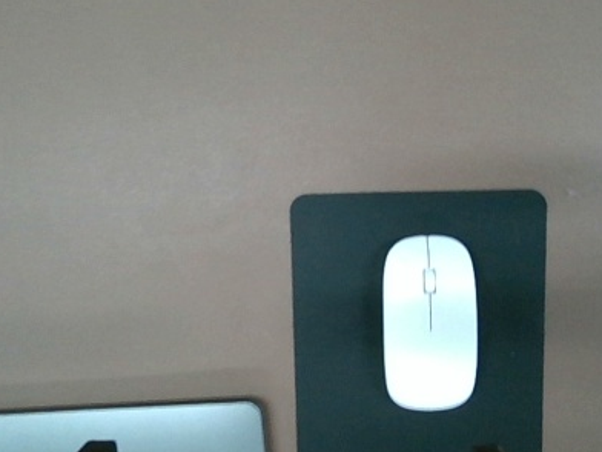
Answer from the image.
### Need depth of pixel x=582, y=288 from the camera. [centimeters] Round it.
about 38 cm

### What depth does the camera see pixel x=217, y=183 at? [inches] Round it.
about 16 in

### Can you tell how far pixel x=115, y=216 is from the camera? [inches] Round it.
about 16 in

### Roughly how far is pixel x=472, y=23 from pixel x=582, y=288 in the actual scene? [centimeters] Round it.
about 18 cm

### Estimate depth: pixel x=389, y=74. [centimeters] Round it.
about 38 cm

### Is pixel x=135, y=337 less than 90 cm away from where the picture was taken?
yes

